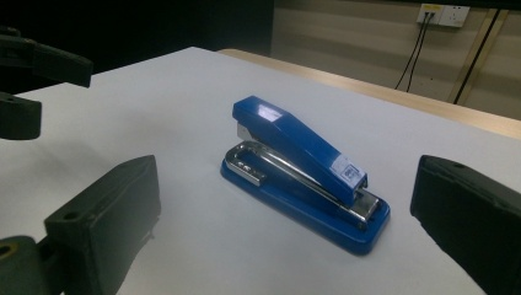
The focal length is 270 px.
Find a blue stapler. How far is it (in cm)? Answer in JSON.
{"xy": [284, 165], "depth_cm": 20.1}
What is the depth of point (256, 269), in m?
0.161
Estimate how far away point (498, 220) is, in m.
0.061
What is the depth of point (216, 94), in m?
0.364
